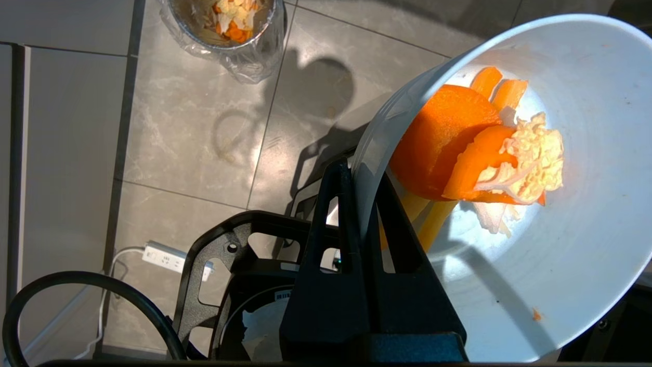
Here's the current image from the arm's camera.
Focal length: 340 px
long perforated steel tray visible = no
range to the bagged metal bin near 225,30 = 33.1 in
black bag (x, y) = black bag not visible
